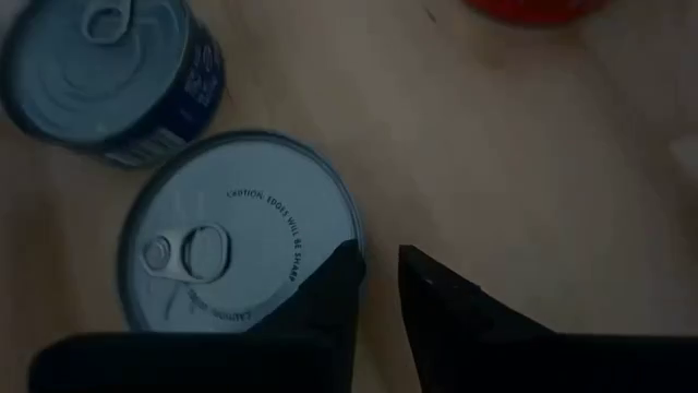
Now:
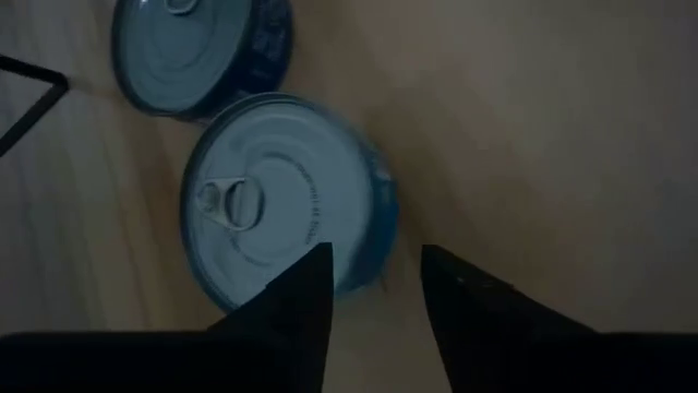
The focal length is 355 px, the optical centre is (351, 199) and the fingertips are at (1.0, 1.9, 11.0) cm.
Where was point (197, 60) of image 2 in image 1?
[115, 93]
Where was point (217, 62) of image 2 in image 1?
[140, 98]
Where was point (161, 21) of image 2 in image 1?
[75, 47]
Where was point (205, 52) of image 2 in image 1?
[126, 87]
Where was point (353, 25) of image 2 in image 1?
[288, 84]
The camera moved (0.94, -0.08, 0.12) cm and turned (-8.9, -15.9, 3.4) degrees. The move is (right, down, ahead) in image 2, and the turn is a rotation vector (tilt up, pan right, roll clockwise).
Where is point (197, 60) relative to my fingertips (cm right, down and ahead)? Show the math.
Same point in image 1: (115, 93)
Lens distortion: small, but the shift is too small to rely on once the turn is undone
Depth ~ 14.4 cm
Right of the camera = (x - centre x) * depth / focal length = (197 - 351) * 14.4 / 355 = -6.2 cm
Down from the camera = (y - centre y) * depth / focal length = (60 - 199) * 14.4 / 355 = -5.6 cm
Offset = (right, down, depth) - fingertips = (-6.2, -5.6, 14.4) - (1.0, 1.9, 11.0) = (-7.2, -7.5, 3.4) cm
Between the fingers? no
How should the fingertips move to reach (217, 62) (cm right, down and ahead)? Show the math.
Same point in image 1: (140, 98)
Lens distortion: small
With the camera's turn undone = (140, 98) rotated by (8.9, 15.9, -3.4) degrees = (243, 60)
Parallax in x = 243 - 217 = 26 px
Pixels from centre = 243 - 351 = -108 px
Depth = (focal length * move right - pixels from centre * move ahead) / parallax = (355 * 0.94 - (-108) * 0.12) / 26 = (333.7 - (-12.96)) / 26 = 346.66 / 26 = 13.3 cm
Right of the camera = (x - centre x) * depth / focal length = (217 - 351) * 13.3 / 355 = -5.0 cm
Down from the camera = (y - centre y) * depth / focal length = (62 - 199) * 13.3 / 355 = -5.1 cm
Offset = (right, down, depth) - fingertips = (-5.0, -5.1, 13.3) - (1.0, 1.9, 11.0) = (-6.0, -7.0, 2.3) cm
Between the fingers? no
